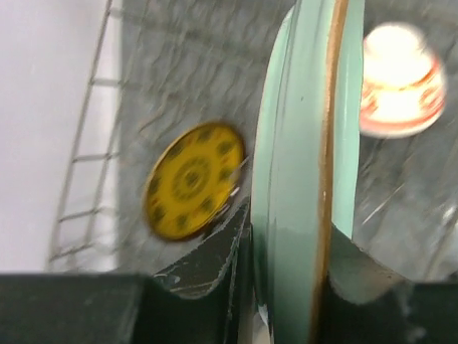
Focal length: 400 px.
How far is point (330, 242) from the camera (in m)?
0.098
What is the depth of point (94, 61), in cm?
55.6
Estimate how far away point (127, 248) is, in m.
0.585
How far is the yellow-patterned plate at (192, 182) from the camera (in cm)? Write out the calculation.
Actual size: about 14.1 cm
Edge pixels: (154, 232), (232, 128)
Size in pixels = sqrt((232 - 154)^2 + (232 - 128)^2) = 130 px
Distance from the camera = focal length * actual size / size in pixels = 400 * 14.1 / 130 = 43.4 cm
